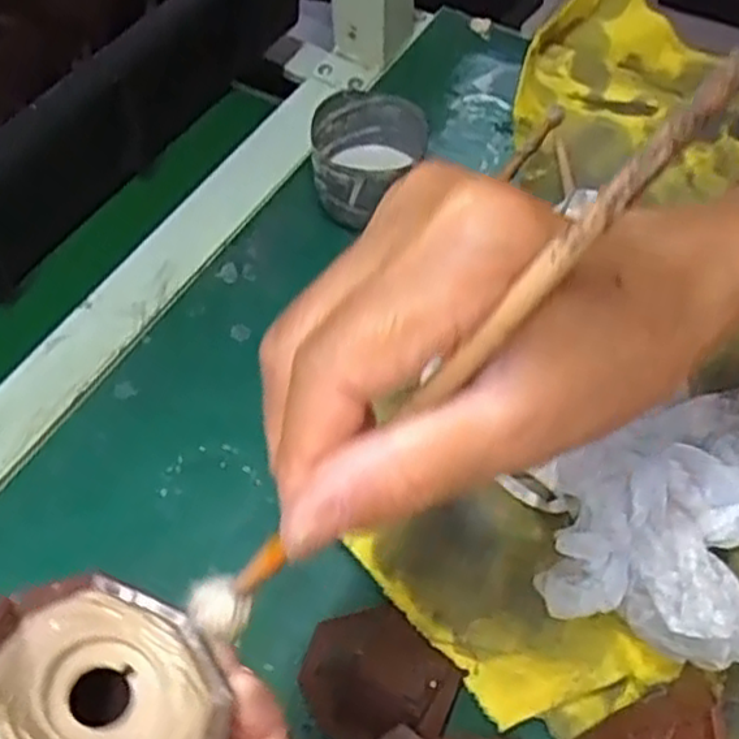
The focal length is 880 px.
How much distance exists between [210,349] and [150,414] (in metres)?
0.05

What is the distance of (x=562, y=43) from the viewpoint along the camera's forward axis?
0.63 metres

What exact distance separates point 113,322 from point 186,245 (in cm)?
6.4

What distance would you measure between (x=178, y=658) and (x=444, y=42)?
20.93 inches

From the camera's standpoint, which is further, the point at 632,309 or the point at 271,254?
the point at 271,254

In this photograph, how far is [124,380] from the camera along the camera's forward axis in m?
0.47

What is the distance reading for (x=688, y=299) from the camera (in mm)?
210

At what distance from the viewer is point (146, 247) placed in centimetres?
51.1

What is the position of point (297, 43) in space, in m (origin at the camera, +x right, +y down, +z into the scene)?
(-0.059, -0.266, 0.736)

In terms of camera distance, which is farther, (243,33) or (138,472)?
(243,33)

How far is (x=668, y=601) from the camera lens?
1.081ft

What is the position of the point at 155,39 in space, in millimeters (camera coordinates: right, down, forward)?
(-128, -197, 540)

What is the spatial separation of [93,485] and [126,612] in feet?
0.73

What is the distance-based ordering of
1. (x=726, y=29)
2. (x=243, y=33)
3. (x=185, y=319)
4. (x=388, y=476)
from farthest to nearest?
(x=726, y=29), (x=243, y=33), (x=185, y=319), (x=388, y=476)

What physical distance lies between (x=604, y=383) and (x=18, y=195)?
40.4 cm

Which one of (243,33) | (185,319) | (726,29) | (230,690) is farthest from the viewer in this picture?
(726,29)

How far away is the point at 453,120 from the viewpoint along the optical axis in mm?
585

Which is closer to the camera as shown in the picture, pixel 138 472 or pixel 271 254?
pixel 138 472

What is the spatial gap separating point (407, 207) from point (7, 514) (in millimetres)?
316

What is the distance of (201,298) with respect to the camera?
19.78 inches

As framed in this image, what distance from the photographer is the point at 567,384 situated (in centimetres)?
19.0

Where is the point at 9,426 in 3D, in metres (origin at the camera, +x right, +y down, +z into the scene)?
(-0.184, 0.029, 0.449)

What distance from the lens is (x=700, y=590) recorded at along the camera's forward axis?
12.77 inches
